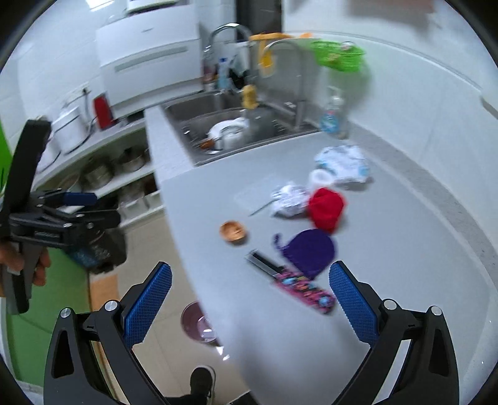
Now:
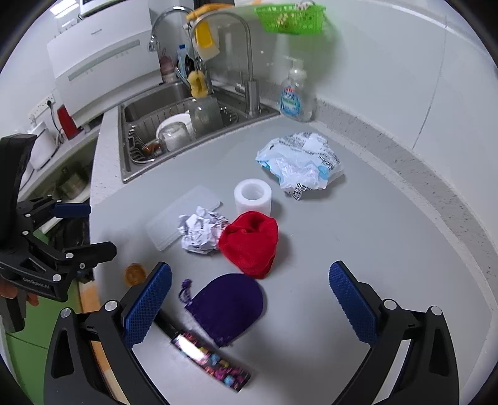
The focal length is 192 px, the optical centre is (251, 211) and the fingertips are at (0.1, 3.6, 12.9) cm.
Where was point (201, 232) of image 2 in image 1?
[294, 196]
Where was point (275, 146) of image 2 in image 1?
[329, 151]
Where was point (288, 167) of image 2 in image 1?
[340, 166]
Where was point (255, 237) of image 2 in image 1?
[334, 200]
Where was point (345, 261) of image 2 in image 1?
[379, 235]
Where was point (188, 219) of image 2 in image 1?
[282, 188]
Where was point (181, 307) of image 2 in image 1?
[277, 251]
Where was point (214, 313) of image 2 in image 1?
[302, 255]
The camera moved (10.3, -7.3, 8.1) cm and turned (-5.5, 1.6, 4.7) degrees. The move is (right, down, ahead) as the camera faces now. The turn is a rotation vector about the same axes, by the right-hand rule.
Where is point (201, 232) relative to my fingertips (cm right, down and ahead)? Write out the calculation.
Same point in image 1: (294, 196)
Lens distortion: small
Corrected for the turn = (294, 196) rotated by (5.5, -1.6, -4.7) degrees = (287, 174)
Shift in x = 287 - 201 = 86 px
Pixels from centre = 287 - 251 = 36 px
Depth = (focal length × move right - pixels from centre × move ahead) / shift = (192 × 10.3 - 36 × 8.1) / 86 = (1977.6 - 291.6) / 86 = 1686 / 86 = 19.6 cm
Right of the camera ≈ -5.3 cm
Down from the camera ≈ 2.3 cm
Offset = (right, down, depth) - fingertips = (-5.3, 2.3, 19.6) - (0.1, 3.6, 12.9) = (-5.4, -1.3, 6.7) cm
Would the fingertips close on that exact spot? no
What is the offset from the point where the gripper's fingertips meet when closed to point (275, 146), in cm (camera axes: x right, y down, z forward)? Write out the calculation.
Same point in image 1: (329, 151)
Lens distortion: too large to triangulate
Estimated depth ≈ 26.6 cm
Right of the camera ≈ 3.4 cm
Down from the camera ≈ -9.4 cm
Offset = (right, down, depth) - fingertips = (3.4, -9.4, 26.6) - (0.1, 3.6, 12.9) = (3.3, -13.0, 13.7) cm
Would the fingertips close on that exact spot? no
